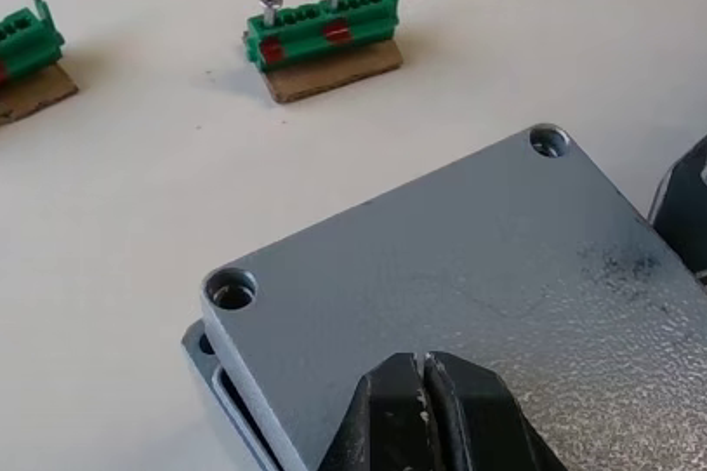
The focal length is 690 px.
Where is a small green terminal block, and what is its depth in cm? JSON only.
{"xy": [282, 37], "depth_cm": 19.6}
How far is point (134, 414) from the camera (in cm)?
15.6
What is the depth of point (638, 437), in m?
0.104
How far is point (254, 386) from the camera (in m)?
0.105
